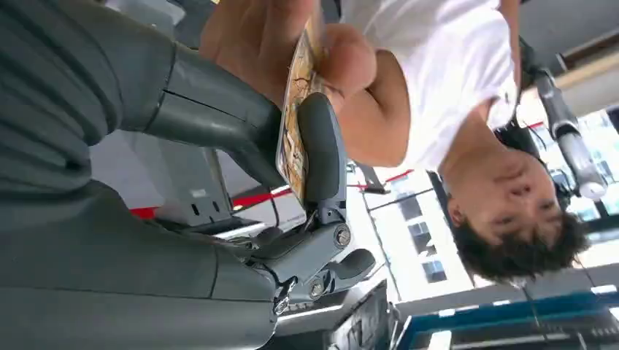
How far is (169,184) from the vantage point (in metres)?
1.16

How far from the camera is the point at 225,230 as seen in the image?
4.031ft

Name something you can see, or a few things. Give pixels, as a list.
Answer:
- card (293, 139)
